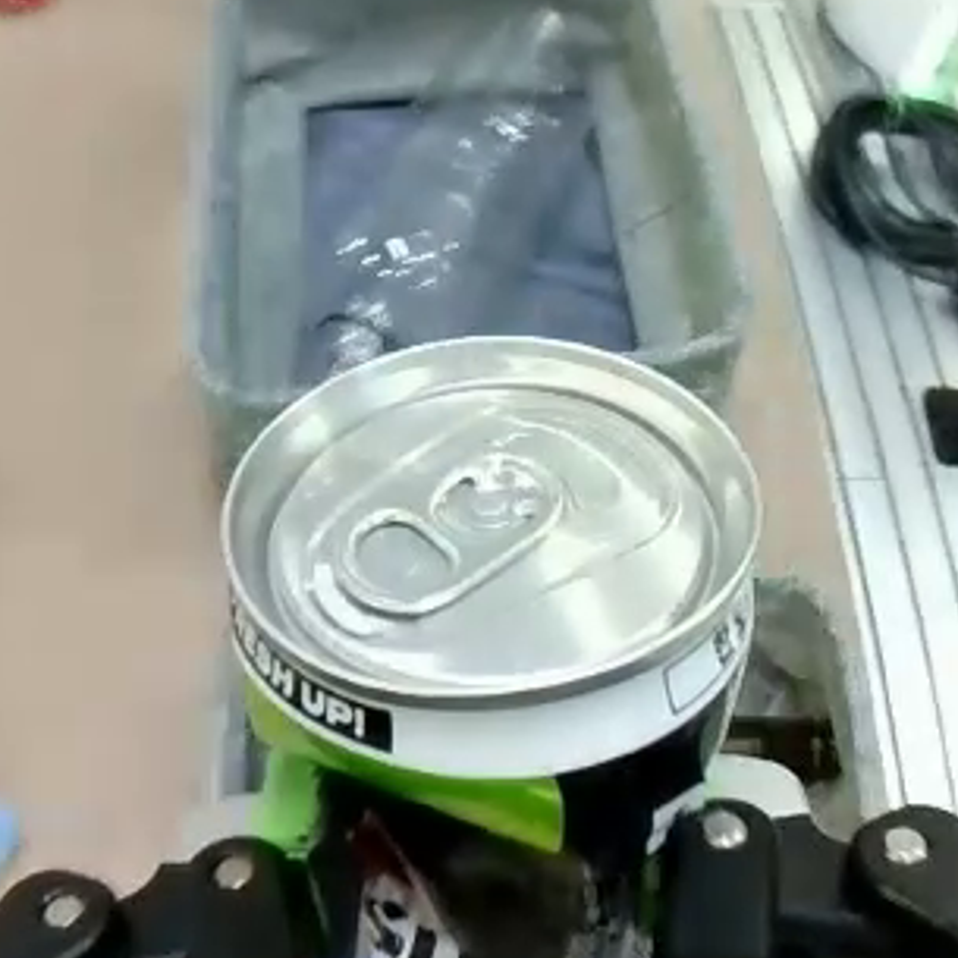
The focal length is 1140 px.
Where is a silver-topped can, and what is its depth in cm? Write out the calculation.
Pixel: (494, 573)
Endpoints: (224, 560), (755, 560)
Size in pixels = 755 - 224 = 531 px
Physical size: about 5.3 cm
Distance from the camera = focal length * physical size / size in pixels = 1140 * 5.3 / 531 = 11.4 cm
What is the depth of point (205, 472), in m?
0.499
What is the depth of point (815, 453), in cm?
51.2
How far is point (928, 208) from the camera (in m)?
0.769
